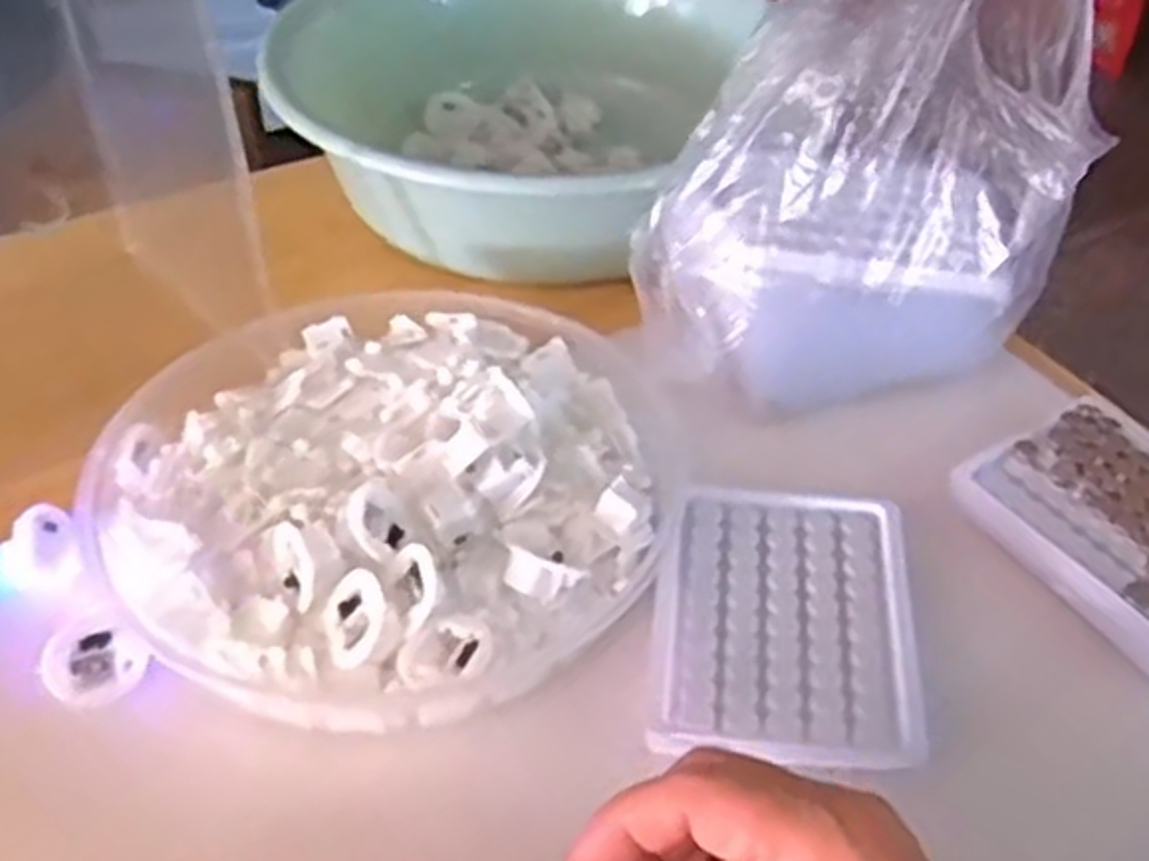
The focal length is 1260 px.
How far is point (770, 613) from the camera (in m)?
0.477
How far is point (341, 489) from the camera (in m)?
0.492
